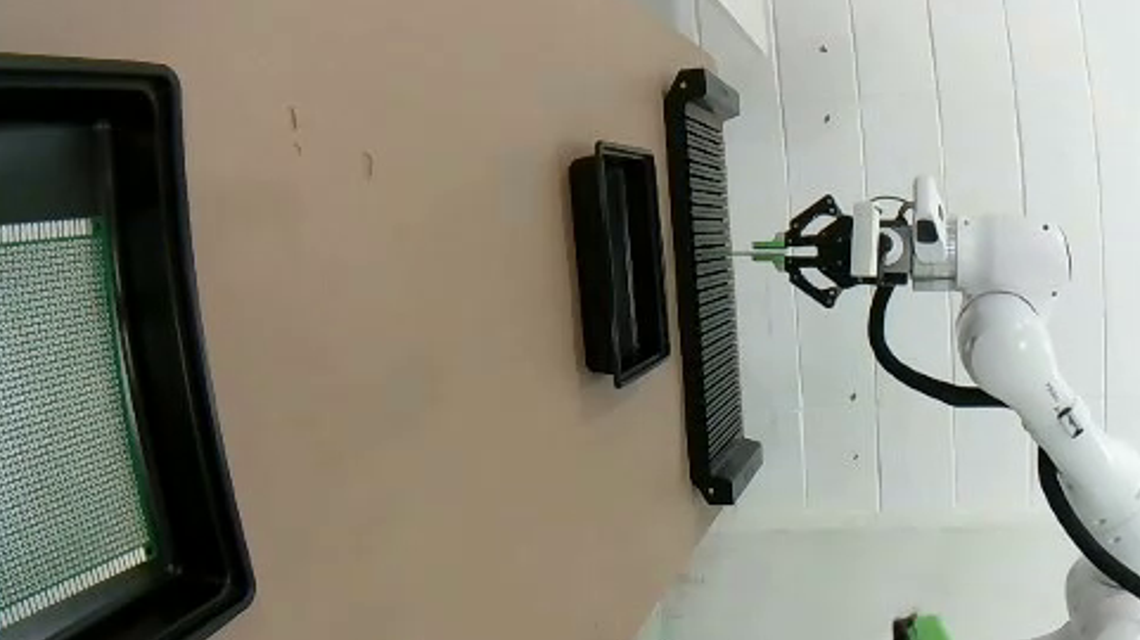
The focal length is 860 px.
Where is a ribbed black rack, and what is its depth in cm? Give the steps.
Position in the image: (697, 107)
Edge pixels: (698, 69), (728, 504)
Apparent span = √((728 - 698)² + (504 - 69)²) = 436 px
Physical span ≈ 47.5 cm
Depth = focal length · physical span / apparent span = 860 · 47.5 / 436 = 93.7 cm
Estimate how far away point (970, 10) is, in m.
1.84
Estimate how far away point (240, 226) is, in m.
0.31
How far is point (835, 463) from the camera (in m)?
2.13
